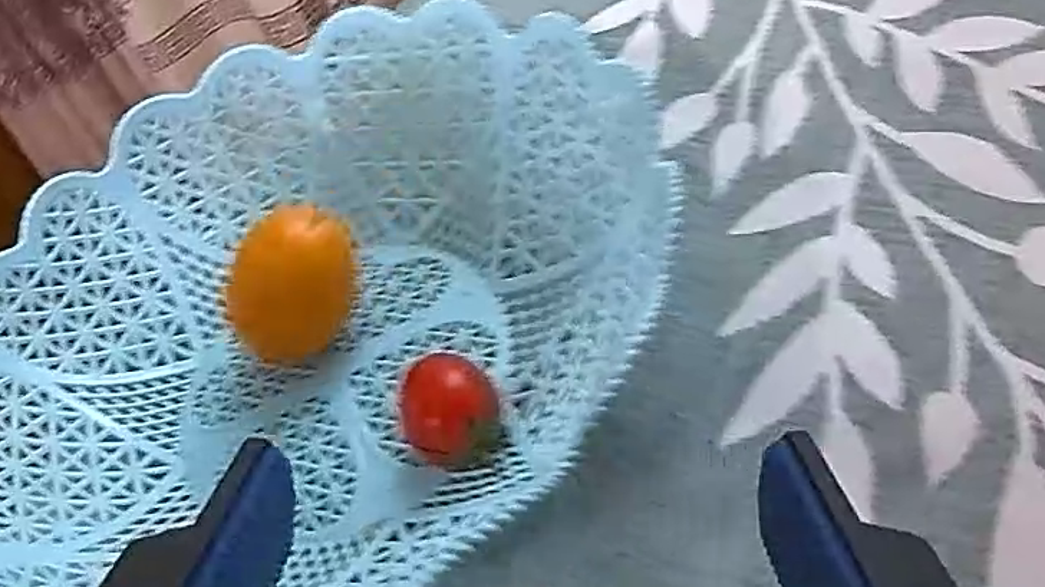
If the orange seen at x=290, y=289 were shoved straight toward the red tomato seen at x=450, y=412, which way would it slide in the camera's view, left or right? right
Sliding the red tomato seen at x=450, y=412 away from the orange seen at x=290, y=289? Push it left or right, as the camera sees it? right
